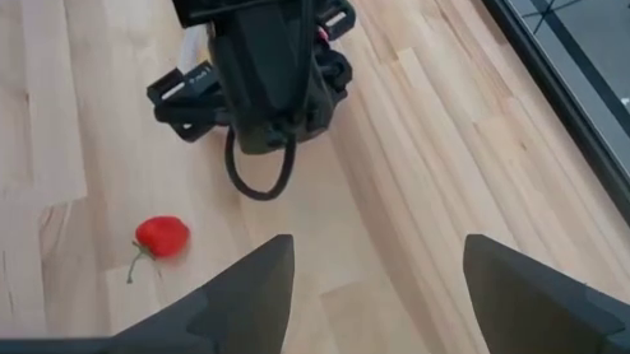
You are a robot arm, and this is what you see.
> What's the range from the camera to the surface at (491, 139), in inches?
18.4 in
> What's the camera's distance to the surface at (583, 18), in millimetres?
1704 mm
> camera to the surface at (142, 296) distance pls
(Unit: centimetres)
38.8 cm
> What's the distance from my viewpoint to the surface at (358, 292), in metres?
0.394 m
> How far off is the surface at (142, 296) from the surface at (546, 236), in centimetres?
40.9 cm
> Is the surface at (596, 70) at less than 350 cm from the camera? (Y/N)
Y
